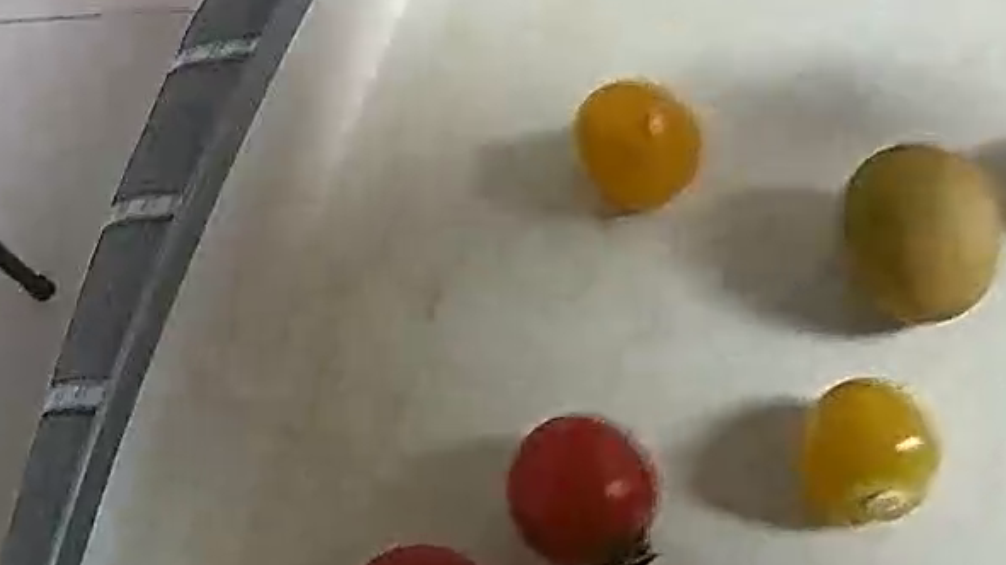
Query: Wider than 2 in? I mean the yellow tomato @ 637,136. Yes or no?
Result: no
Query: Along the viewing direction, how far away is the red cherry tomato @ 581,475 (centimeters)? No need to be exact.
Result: 14 cm
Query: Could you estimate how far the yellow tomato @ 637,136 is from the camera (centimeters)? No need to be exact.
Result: 17 cm
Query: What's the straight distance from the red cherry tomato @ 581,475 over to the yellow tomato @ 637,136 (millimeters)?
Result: 59 mm
